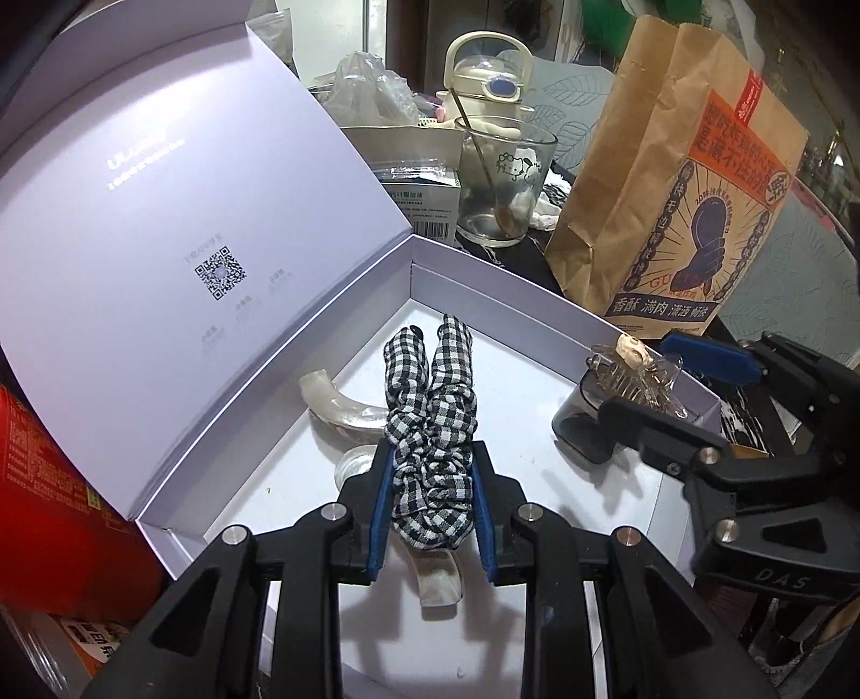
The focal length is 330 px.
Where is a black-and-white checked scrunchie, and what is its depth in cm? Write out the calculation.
Location: (430, 429)
Endpoints: (385, 433), (473, 431)
Span in the image = √((473 − 385)² + (433 − 431)²) = 88 px
Physical span ≈ 3.1 cm
Depth = focal length × physical span / span in the image = 330 × 3.1 / 88 = 11.6 cm
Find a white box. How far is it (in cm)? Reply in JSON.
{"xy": [484, 280], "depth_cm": 19.2}
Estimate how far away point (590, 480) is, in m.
0.168
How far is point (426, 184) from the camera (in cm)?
21.6
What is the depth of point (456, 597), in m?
0.108
